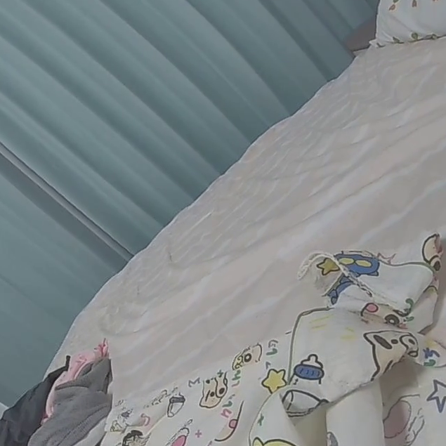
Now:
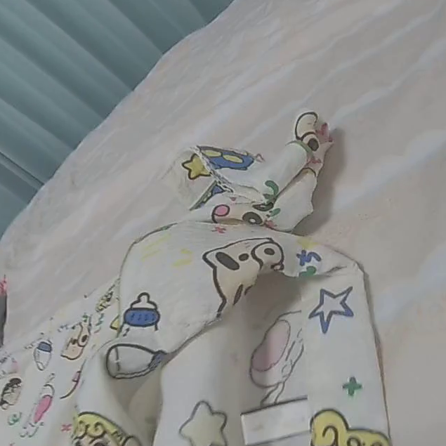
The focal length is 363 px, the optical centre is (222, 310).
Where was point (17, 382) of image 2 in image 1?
[139, 432]
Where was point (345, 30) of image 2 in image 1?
[433, 147]
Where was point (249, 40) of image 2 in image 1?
[341, 143]
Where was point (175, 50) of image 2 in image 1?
[262, 139]
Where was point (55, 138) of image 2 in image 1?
[143, 212]
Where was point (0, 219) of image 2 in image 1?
[87, 282]
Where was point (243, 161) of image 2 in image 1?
[371, 266]
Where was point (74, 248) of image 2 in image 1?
[187, 323]
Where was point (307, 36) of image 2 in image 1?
[399, 148]
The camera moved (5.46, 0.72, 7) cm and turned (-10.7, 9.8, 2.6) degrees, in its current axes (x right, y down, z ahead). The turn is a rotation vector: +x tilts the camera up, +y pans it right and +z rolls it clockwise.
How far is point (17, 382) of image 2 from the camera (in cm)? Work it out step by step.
Same point in image 1: (139, 432)
Lens distortion: too large to triangulate
Estimated depth: about 37.0 cm
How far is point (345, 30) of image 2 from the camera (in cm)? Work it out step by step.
Same point in image 1: (433, 147)
Lens distortion: too large to triangulate
Estimated depth: about 30.6 cm
